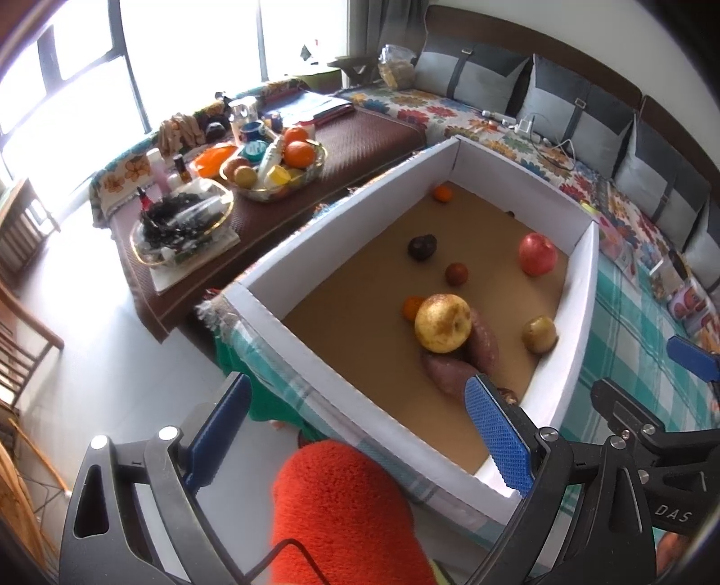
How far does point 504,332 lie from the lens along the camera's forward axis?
0.324 meters

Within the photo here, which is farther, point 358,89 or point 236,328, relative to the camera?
point 358,89

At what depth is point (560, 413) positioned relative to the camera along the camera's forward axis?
17.6cm

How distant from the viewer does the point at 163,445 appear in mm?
58

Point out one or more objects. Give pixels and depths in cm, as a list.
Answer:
- red fuzzy slipper (341, 508): 18.2 cm
- fruit basket (274, 171): 49.6 cm
- low brown table (360, 131): 79.6 cm

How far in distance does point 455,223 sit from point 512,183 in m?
0.144

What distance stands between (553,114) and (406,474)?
1444 mm

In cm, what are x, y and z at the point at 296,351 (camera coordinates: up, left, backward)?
(-4.0, 4.5, -20.2)

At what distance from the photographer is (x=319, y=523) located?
17.1cm

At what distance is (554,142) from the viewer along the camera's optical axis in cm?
88.9

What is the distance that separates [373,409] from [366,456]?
0.099 m

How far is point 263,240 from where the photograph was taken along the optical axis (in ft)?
1.767

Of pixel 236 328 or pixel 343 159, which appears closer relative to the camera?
pixel 236 328

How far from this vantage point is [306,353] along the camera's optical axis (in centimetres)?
20.1

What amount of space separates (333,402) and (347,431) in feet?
0.307

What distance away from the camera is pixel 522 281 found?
36.9 centimetres

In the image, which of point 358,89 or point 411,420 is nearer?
point 411,420

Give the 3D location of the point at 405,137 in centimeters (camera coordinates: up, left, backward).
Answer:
(52.7, -15.9, -79.8)
